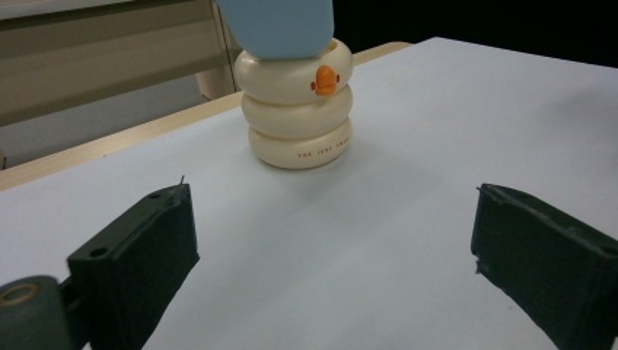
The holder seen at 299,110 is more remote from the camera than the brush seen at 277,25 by 5.0 cm.
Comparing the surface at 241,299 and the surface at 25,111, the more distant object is the surface at 25,111.
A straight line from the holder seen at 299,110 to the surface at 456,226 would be 14.9 cm long.
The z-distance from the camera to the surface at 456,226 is 23.1 cm.
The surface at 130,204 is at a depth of 27.0 cm.
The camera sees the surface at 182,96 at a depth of 223.2 cm.
